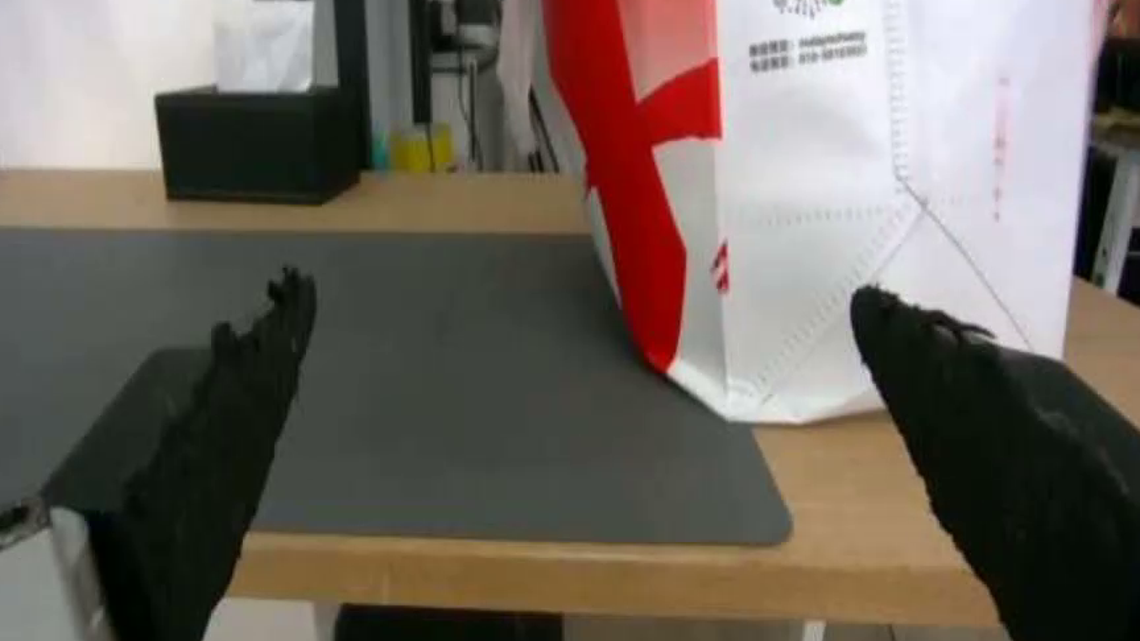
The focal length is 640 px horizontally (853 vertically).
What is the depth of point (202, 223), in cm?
67.5
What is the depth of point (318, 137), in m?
0.728
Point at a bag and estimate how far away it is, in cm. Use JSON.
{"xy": [818, 90], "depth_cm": 32.0}
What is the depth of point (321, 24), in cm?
105.6
